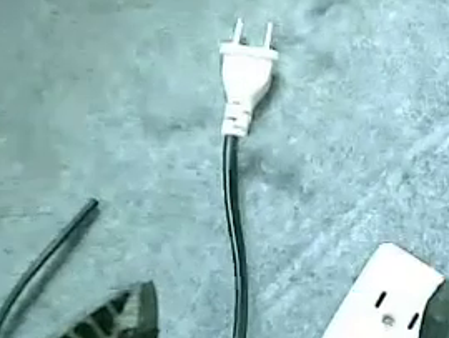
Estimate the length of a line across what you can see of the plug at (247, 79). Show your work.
True span: about 2.0 cm
Edges: (222, 79), (271, 79)
Span in pixels = 271 - 222 = 49 px
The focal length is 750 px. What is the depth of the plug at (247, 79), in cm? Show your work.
Depth = focal length * true span / span in pixels = 750 * 2.0 / 49 = 30.6 cm
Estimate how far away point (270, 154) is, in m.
0.29
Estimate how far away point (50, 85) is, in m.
0.29
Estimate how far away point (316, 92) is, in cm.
30.5
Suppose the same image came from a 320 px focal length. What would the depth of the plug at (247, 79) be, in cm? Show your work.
Depth = focal length * true span / span in pixels = 320 * 2.0 / 49 = 13.1 cm
